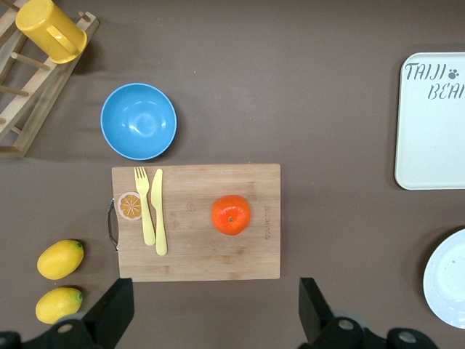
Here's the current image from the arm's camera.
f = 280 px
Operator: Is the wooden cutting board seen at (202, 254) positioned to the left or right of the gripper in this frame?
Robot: left
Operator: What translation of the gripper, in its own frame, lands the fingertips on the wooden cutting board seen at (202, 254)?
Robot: 2.2 in left, then 5.0 in down, then 15.6 in forward
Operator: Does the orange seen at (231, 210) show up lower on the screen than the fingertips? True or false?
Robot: false
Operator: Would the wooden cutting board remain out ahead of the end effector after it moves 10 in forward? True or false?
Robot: true
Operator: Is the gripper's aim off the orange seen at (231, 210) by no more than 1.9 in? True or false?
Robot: true
